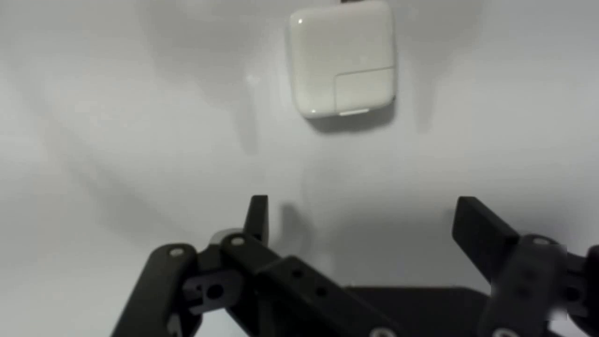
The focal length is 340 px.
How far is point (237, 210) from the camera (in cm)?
19.4
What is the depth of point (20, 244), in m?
0.19
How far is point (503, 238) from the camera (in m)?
0.12
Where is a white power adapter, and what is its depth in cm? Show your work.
Location: (341, 52)
Opposite edges: (288, 65), (396, 53)
Size in pixels = sqrt((396 - 288)**2 + (65 - 53)**2) = 109 px
Actual size ~ 4.7 cm
Depth = focal length * actual size / size in pixels = 340 * 4.7 / 109 = 14.7 cm
